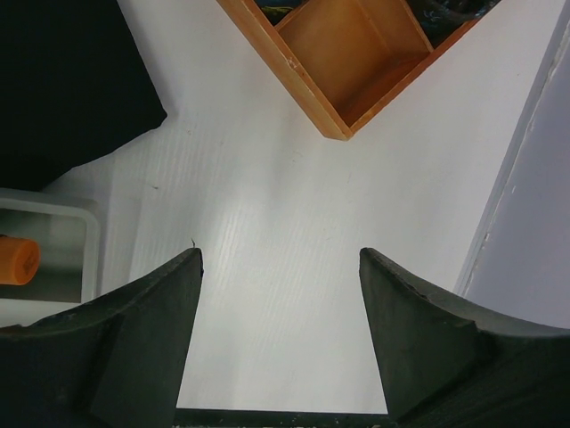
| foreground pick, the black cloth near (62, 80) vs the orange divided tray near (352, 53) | The black cloth |
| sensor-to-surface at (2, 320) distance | 267 mm |
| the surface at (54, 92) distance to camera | 214 mm |
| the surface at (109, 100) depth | 228 mm |
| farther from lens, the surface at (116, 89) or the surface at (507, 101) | The surface at (507, 101) |
